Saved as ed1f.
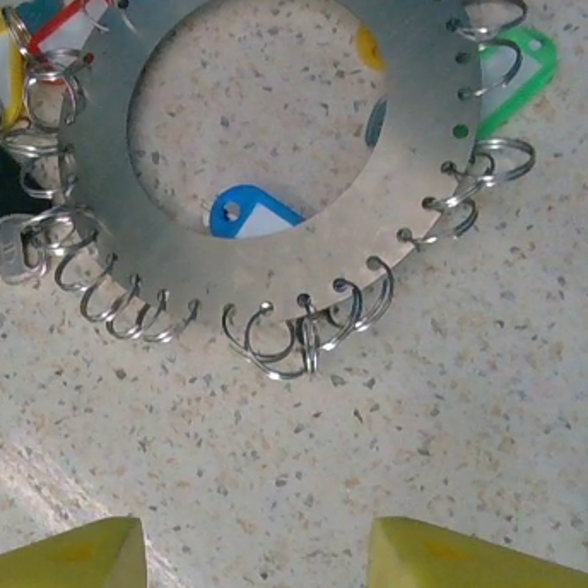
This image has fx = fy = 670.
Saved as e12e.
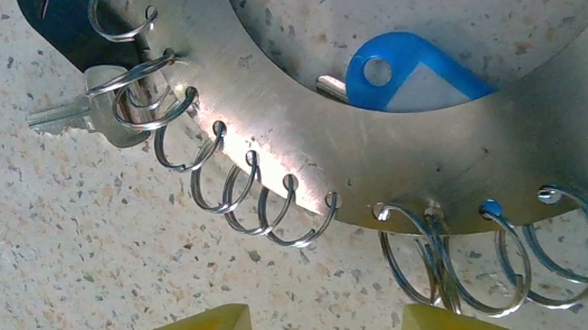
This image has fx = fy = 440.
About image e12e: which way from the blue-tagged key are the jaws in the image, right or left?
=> left
